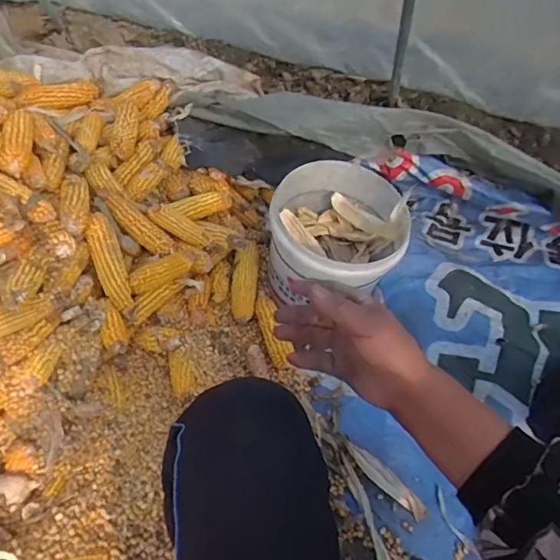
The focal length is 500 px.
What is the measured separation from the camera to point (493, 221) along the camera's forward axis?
1210mm

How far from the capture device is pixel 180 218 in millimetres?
1006

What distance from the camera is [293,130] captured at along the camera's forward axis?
3.740 ft

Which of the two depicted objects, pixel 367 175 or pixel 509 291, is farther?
pixel 509 291

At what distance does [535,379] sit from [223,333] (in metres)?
0.643

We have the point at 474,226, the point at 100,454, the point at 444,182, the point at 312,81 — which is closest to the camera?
the point at 100,454

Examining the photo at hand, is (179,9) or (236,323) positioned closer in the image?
(236,323)

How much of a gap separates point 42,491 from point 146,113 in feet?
2.729

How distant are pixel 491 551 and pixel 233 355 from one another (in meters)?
0.712

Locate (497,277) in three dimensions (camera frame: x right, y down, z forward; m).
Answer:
(0.508, -0.006, 1.172)

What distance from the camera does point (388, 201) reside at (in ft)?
3.294

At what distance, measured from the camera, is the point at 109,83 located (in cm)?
126.4

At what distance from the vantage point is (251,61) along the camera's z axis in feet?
4.711

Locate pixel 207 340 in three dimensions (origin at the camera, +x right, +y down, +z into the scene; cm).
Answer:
(-14.7, 12.4, 102.0)

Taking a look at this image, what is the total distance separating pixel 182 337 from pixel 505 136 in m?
0.896

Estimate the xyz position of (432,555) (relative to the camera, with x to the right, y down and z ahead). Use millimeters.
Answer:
(261, 472, 861)

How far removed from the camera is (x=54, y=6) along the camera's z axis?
57.78 inches

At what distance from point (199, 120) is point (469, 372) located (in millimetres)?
873

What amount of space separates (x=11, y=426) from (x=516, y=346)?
976 mm

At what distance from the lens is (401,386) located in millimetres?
406

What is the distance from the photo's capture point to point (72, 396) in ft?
2.906

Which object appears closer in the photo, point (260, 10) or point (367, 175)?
point (367, 175)

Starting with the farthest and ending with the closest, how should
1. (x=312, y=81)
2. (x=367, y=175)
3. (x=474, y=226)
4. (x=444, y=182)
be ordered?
(x=312, y=81) > (x=474, y=226) > (x=444, y=182) > (x=367, y=175)
